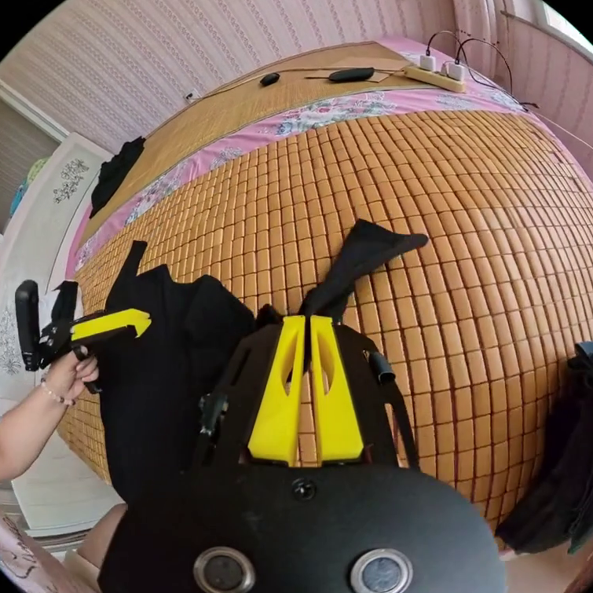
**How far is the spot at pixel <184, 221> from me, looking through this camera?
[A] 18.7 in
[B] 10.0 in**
A

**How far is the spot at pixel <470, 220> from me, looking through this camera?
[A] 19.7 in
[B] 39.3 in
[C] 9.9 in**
C

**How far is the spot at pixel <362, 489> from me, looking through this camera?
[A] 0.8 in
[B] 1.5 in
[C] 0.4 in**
B

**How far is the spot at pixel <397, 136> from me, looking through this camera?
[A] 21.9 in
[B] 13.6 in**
B

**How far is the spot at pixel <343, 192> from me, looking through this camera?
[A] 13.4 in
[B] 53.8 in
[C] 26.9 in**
A

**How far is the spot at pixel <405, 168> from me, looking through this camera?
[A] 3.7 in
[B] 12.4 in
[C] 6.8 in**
B

